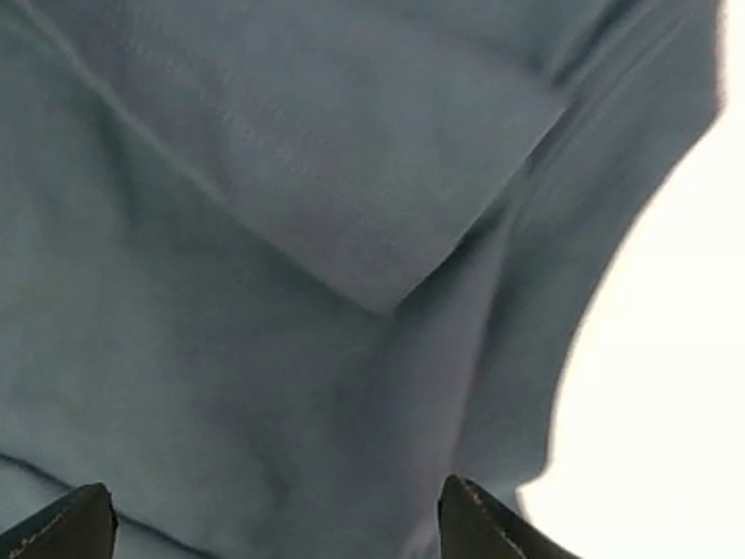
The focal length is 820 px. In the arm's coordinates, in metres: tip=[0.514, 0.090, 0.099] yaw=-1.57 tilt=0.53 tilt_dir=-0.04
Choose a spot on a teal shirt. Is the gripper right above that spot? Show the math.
Teal shirt: pixel (220, 203)
Where the gripper would land: (277, 406)
Offset right in the picture ≈ -0.012 m
Offset up in the picture ≈ 0.046 m
Picture right, in the arm's axes = (cos(yaw), sin(yaw)) = (cos(-1.57), sin(-1.57)) = (0.001, -1.000)
Picture up, in the arm's axes = (-sin(yaw), cos(yaw)) = (1.000, 0.001)
Move = offset right × picture right + offset up × picture up = -0.012 × (0.001, -1.000) + 0.046 × (1.000, 0.001) = (0.046, 0.012) m
Goal = tip + move = (0.514, 0.090) + (0.046, 0.012) = (0.560, 0.102) m
Distance to move = √(0.046² + 0.012²) = 0.048 m
Lined up (within 0.02 m)? 0.048 ≥ 0.02, so no
